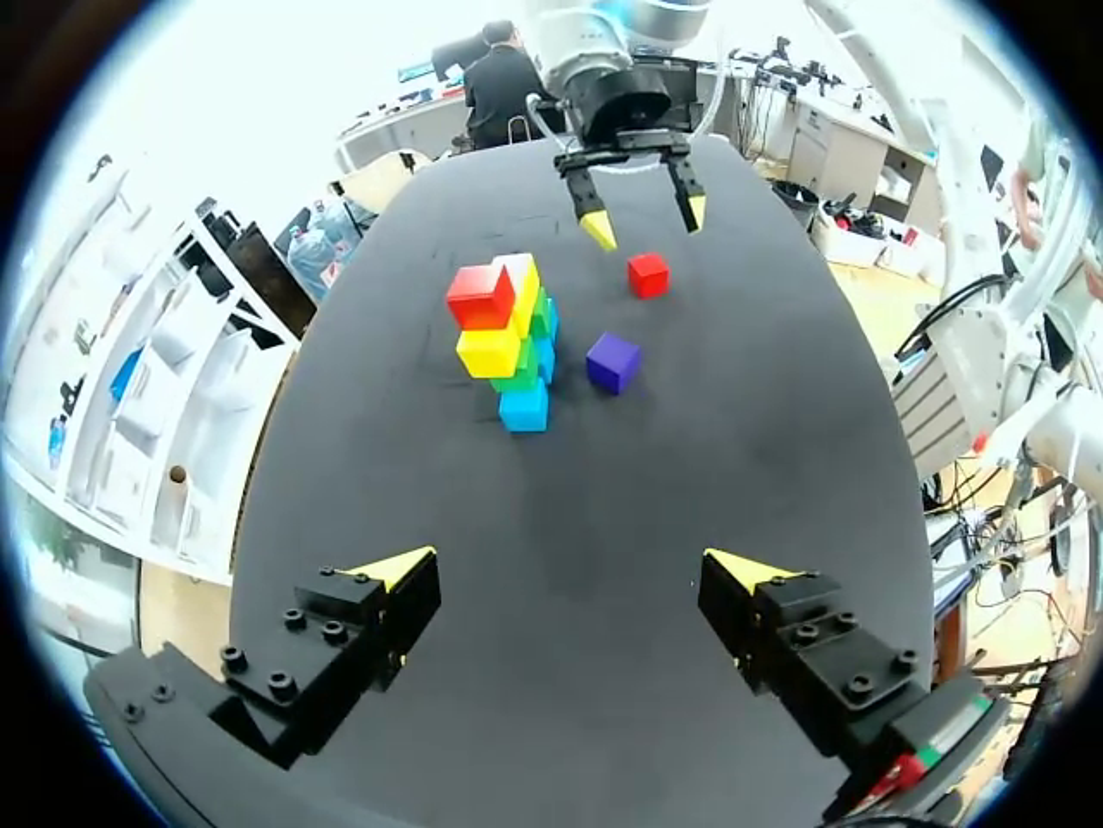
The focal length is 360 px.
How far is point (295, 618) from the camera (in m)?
0.052
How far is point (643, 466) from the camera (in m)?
0.257
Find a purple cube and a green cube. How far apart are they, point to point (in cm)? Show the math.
Purple cube: at (614, 357), depth ≈ 26.8 cm
Green cube: at (523, 380), depth ≈ 25.0 cm
Offset in the image plane ≈ 6.9 cm
Depth offset = 26.8 - 25.0 = 1.8 cm
Distance = √(offset in the image plane² + depth offset²) = √(6.9² + 1.8²) = 7.1 cm
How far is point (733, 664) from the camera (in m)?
0.181
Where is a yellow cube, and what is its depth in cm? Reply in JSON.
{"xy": [488, 352], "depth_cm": 21.2}
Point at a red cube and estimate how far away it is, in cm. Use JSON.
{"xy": [479, 294], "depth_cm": 19.2}
